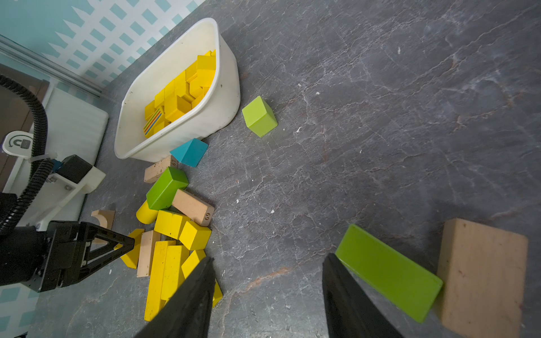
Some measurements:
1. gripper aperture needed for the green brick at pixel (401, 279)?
I'd estimate 28 mm.
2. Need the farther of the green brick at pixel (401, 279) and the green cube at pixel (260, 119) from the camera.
Farther: the green cube
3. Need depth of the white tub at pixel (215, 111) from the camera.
It's 257 mm away.
